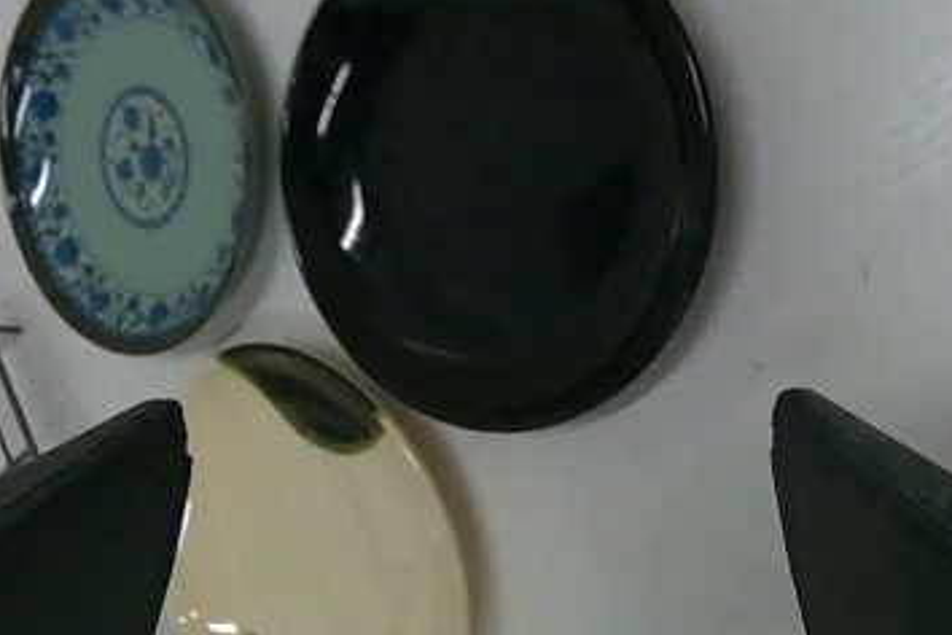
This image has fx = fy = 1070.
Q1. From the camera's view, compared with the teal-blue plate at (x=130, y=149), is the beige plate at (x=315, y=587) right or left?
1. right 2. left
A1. 1

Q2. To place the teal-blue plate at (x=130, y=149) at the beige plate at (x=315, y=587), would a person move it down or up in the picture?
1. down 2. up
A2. 1

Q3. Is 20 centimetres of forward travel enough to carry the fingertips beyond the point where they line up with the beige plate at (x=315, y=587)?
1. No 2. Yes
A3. 2

